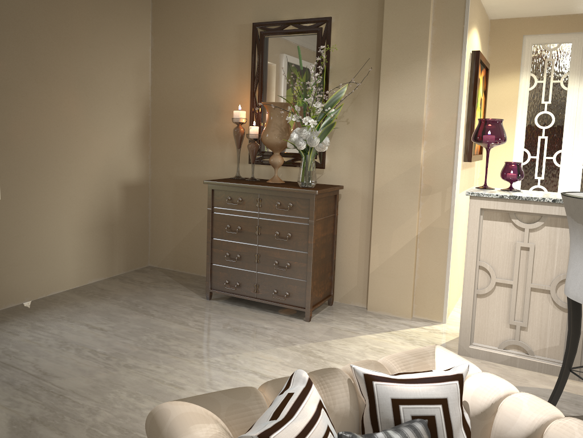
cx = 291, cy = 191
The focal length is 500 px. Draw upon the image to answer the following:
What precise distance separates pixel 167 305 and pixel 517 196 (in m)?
2.19

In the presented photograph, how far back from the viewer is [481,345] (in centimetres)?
264

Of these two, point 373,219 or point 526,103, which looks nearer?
point 373,219

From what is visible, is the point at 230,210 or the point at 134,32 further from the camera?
the point at 134,32

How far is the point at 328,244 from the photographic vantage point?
3.26 meters

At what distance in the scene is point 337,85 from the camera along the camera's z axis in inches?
131

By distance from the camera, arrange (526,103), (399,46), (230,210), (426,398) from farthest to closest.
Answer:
(526,103)
(230,210)
(399,46)
(426,398)

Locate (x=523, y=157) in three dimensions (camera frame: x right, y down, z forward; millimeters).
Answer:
(1777, -262, 3861)

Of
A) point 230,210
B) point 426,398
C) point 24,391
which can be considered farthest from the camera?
point 230,210

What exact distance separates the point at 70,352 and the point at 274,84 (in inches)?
83.0

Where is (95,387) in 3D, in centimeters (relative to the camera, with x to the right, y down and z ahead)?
(-85, 85, 220)

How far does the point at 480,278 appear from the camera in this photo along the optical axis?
2.63 meters

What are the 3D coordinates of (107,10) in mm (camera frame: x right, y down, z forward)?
(-1317, -1299, 3616)

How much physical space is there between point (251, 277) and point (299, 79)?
130 centimetres

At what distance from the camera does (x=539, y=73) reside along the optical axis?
148 inches

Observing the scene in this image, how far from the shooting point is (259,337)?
281 centimetres

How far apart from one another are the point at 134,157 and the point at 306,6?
175cm

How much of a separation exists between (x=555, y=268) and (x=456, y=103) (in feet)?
3.59

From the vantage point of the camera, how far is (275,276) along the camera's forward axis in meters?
3.16

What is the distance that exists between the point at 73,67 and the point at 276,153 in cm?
149

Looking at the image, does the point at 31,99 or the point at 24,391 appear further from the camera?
the point at 31,99

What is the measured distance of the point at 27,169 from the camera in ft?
10.4

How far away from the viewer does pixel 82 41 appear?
3447 millimetres
